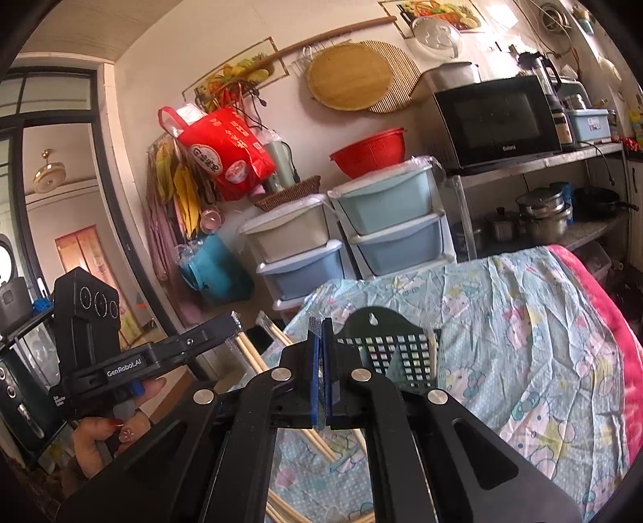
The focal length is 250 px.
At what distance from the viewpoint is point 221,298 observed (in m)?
1.158

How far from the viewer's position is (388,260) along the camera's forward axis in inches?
31.52

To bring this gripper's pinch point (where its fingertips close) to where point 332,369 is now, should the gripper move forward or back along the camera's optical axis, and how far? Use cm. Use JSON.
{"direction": "back", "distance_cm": 4.7}

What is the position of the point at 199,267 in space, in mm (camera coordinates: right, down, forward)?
(-527, 12, 998)

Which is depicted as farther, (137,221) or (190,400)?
(137,221)

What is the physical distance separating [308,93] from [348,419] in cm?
118.2

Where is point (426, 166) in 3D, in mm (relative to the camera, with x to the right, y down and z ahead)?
(314, -288, 640)

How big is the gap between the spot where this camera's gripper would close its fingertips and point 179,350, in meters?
0.099

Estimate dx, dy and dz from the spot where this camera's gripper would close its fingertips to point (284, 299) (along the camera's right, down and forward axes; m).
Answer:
(-0.136, 0.099, 0.823)

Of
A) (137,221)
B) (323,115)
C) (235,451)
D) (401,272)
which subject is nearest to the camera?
(235,451)

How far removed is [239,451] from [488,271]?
62.0cm

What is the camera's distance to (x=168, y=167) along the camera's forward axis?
42.20 inches

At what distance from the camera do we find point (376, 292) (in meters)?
0.659

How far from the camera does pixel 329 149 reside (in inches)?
39.44

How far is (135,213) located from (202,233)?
1.896ft

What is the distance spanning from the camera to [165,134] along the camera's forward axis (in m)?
1.086

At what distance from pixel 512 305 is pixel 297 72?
119.6 centimetres

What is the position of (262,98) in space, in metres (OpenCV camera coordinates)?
(-0.269, -0.785, 0.955)

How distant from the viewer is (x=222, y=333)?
16.8cm

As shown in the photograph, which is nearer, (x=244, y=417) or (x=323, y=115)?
(x=244, y=417)

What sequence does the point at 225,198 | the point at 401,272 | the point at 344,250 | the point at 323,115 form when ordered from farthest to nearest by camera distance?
the point at 225,198 → the point at 323,115 → the point at 344,250 → the point at 401,272

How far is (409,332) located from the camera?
11.03 inches

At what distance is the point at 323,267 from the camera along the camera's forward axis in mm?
851

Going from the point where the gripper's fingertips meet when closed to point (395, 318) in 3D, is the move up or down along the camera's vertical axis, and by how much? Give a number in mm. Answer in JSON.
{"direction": "down", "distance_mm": 28}

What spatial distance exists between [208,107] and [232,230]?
0.681 metres

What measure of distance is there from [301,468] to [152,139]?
5.491 feet

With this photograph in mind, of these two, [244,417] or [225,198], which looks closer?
[244,417]
